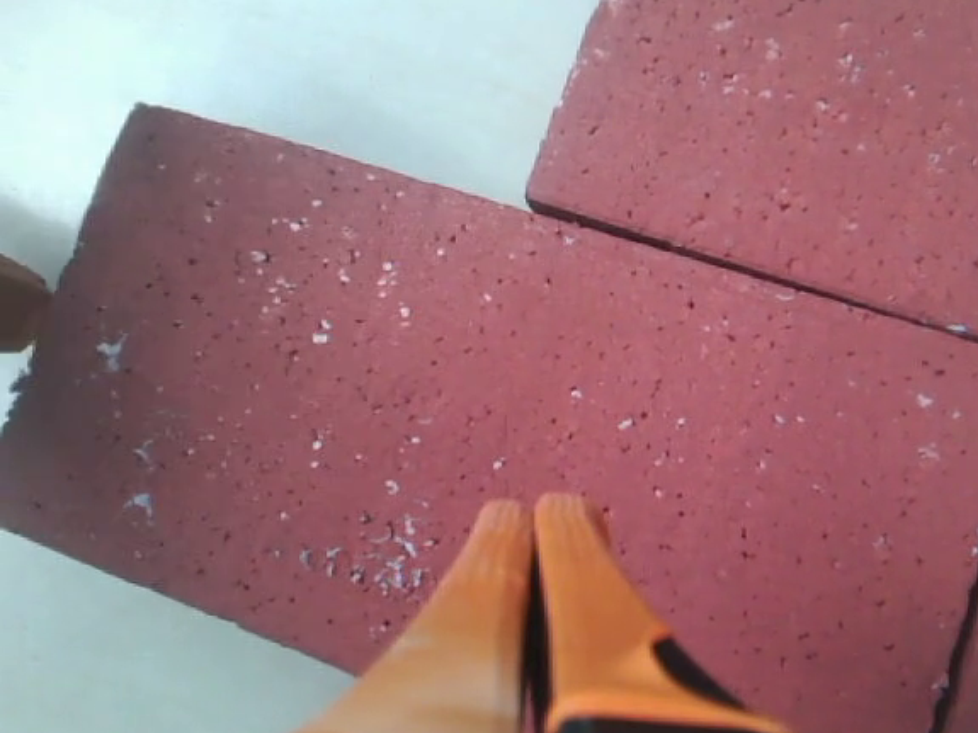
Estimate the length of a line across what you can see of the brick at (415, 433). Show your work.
Real size ≈ 23.1 cm
Endpoints: (48, 326), (967, 595)
Size in the image = √((967 − 48)² + (595 − 326)²) = 958 px
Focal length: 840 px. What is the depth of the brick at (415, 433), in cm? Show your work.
Depth = focal length × real size / size in the image = 840 × 23.1 / 958 = 20.3 cm
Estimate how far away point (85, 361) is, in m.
0.218
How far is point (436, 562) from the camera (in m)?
0.200
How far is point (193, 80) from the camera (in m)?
0.281
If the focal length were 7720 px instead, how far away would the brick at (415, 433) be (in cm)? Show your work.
Depth = focal length × real size / size in the image = 7720 × 23.1 / 958 = 186.2 cm
